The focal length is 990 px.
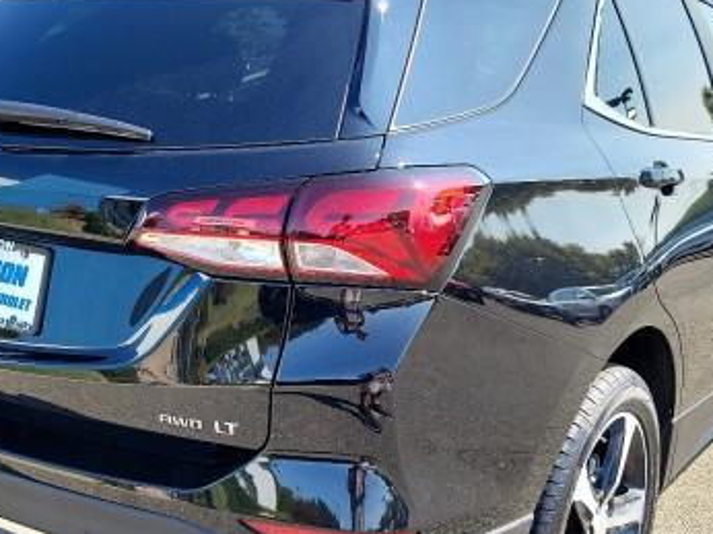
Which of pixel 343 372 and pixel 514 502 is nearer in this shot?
pixel 343 372

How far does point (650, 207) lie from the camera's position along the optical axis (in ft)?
8.35

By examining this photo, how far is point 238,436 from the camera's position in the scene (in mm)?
1801

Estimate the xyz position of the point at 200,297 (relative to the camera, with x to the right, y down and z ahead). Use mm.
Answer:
(-281, 56, 1789)

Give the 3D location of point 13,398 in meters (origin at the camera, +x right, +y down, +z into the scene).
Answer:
(-0.70, 0.27, 2.01)

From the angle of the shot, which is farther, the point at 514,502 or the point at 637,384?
the point at 637,384

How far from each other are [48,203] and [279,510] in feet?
2.41

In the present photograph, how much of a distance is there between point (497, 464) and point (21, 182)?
43.4 inches

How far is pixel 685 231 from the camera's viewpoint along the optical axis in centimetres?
274

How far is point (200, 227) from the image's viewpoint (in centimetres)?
178

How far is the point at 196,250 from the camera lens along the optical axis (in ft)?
5.84

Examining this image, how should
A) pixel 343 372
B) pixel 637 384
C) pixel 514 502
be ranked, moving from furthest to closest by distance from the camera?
pixel 637 384 → pixel 514 502 → pixel 343 372

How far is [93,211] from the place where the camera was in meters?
1.86

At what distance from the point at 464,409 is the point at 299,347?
1.19 feet

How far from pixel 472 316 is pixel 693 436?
1514 mm

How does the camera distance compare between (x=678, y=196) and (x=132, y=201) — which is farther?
(x=678, y=196)

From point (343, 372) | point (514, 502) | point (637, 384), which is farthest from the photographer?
point (637, 384)

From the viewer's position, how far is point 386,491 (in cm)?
178

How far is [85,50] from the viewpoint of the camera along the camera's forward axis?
7.04ft

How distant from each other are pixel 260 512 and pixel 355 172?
2.10 ft

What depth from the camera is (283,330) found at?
5.77ft

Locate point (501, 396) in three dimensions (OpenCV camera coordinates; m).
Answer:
(0.29, 0.26, 1.98)

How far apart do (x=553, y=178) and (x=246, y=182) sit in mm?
727
